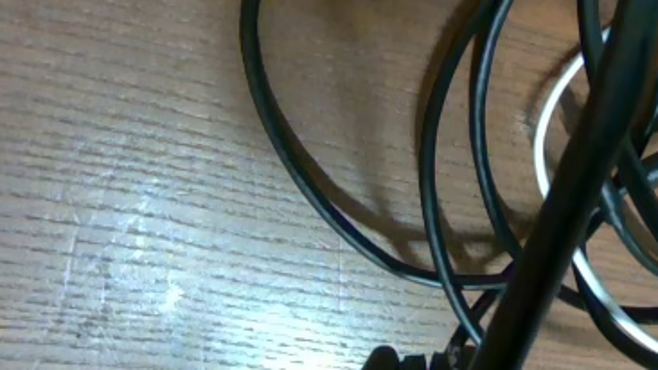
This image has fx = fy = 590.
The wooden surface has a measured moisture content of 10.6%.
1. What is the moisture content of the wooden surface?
The moisture content of the wooden surface is 10.6%.
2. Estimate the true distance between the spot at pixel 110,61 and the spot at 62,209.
4.2 cm
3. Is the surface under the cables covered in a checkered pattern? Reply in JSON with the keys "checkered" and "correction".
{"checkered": false, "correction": "The surface is not checkered; it is brown with a streaky wood-grain look."}
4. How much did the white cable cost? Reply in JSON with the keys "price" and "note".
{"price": null, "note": "The photo doesn't show what the white cable cost."}
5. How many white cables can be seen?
There is one white cable in view.
